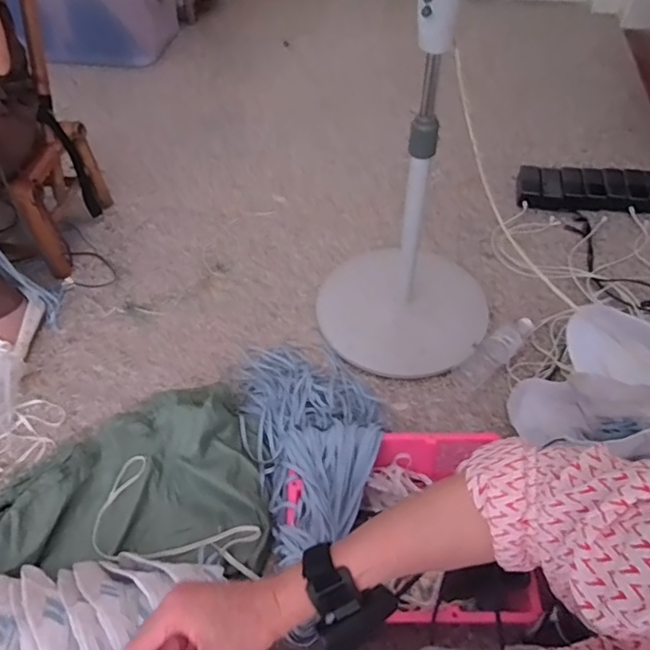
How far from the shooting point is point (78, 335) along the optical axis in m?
1.283

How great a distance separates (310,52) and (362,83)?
1.232 ft

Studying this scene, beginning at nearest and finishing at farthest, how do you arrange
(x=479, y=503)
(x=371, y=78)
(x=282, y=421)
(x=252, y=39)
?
(x=479, y=503) → (x=282, y=421) → (x=371, y=78) → (x=252, y=39)

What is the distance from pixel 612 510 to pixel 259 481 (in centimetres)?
75.8

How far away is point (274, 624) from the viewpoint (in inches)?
15.82

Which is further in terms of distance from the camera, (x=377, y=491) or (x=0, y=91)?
(x=0, y=91)

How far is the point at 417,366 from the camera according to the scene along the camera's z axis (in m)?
1.272

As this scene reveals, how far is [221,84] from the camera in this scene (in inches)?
86.09

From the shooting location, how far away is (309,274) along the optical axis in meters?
1.412

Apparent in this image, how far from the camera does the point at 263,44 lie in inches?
95.96

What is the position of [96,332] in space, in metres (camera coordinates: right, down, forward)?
(-0.543, 0.020, 1.292)

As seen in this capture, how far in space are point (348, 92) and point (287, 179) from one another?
0.584 m

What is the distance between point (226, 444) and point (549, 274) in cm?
96.7

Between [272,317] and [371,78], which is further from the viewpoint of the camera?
[371,78]

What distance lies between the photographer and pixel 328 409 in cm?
108.9

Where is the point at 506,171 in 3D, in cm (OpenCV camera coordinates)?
(61.0, -51.3, 187.4)

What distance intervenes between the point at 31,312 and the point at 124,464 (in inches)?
18.83

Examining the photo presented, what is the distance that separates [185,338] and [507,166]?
1254mm

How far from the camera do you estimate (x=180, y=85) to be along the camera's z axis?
2.185m

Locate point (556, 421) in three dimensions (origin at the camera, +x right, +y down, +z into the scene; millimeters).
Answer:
(447, 189, 1049)

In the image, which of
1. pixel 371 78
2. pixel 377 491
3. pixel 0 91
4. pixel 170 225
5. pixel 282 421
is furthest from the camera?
pixel 371 78

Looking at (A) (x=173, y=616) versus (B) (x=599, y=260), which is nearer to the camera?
(A) (x=173, y=616)

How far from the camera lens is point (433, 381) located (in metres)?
1.216
